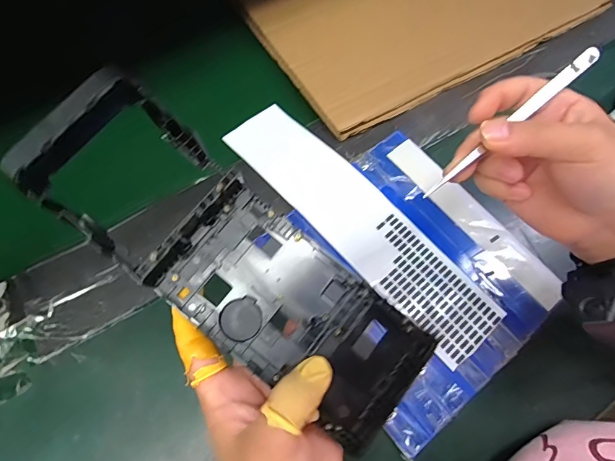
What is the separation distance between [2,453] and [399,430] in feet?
0.924

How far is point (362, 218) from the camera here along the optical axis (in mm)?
349

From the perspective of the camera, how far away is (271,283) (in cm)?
22.2

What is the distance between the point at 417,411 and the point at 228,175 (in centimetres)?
21.8

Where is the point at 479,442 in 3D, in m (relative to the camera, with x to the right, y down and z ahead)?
(0.131, 0.161, 0.303)

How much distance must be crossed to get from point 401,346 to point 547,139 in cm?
13.3

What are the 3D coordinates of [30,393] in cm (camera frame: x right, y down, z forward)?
(-20.4, 12.1, 30.3)

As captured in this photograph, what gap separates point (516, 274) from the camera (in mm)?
337

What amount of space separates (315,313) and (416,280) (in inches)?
5.46

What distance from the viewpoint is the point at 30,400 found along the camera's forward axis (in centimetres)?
30.2

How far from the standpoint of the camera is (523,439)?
11.77 inches

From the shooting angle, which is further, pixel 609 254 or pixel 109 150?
pixel 109 150

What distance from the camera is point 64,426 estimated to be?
11.68 inches

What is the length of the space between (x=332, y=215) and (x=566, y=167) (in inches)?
7.12

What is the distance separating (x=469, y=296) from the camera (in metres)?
0.323

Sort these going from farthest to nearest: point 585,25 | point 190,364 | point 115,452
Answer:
point 585,25 > point 115,452 > point 190,364

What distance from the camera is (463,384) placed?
301mm

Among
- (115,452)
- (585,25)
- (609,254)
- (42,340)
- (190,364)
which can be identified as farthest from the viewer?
(585,25)

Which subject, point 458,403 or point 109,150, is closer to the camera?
point 458,403

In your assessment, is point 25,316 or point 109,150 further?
point 109,150

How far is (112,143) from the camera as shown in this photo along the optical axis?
35.8cm

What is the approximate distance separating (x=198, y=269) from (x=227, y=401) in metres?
0.070

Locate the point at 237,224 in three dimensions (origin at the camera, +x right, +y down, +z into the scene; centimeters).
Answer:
(-3.9, -0.4, 22.8)
